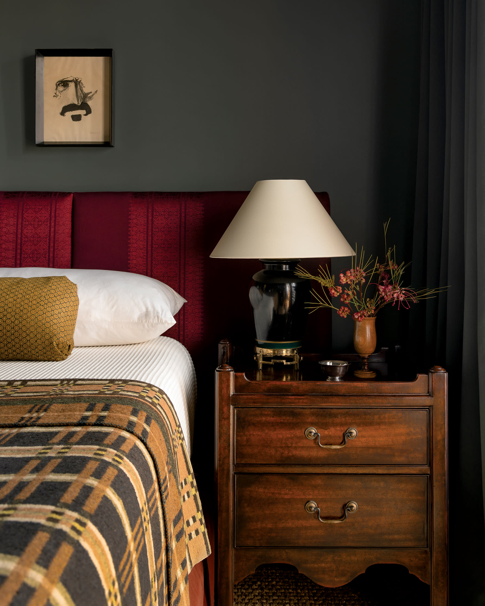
Q: Before the grasp: does the black ceramic table lamp fit within a 0.6 m grip aperture? Return JSON.
A: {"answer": true}
Q: Before the grasp: does the wooden vase fit within a 0.046 m grip aperture? Return JSON.
A: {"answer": false}
Q: Can you estimate how long the wooden vase is, in meters? Return JSON.
A: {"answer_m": 0.16}
Q: I need the length of the nightstand drawer located at column 332, row 429. (in meters) Return JSON.
A: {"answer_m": 0.49}
